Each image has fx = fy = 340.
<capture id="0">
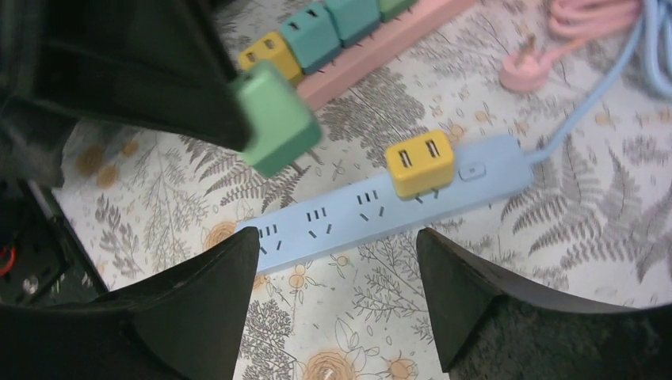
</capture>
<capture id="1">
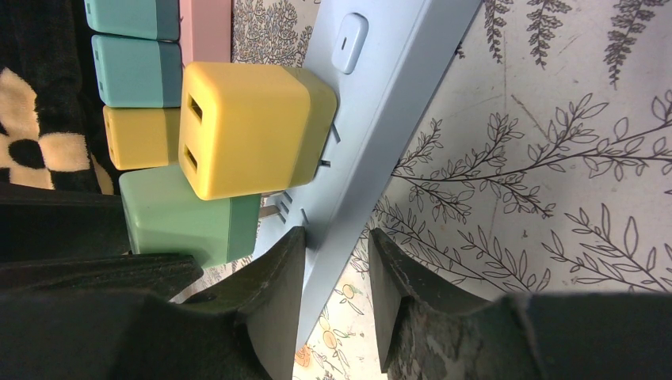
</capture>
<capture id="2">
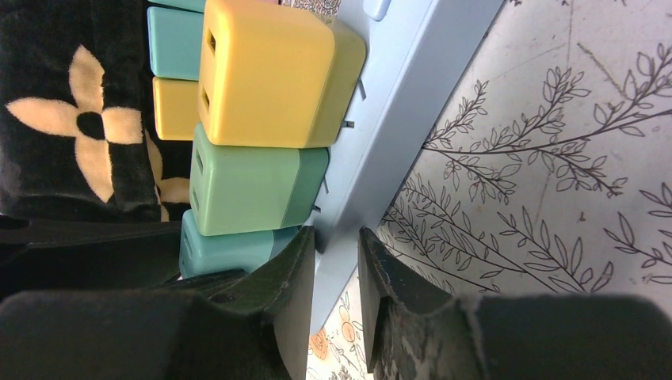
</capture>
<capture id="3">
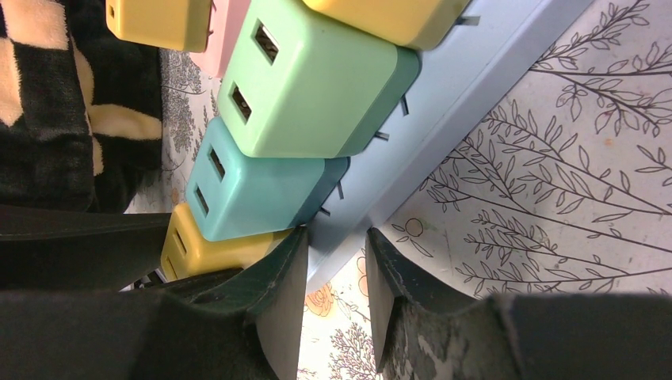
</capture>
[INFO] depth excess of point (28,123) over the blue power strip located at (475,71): 16.3cm
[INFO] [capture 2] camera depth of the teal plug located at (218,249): 13.8cm
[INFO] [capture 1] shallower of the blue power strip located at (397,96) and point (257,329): point (257,329)
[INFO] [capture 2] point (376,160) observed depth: 11.9cm
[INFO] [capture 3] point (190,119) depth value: 29.4cm
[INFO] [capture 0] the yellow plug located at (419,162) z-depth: 21.3cm
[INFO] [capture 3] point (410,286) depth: 8.3cm
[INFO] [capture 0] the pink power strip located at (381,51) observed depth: 31.2cm
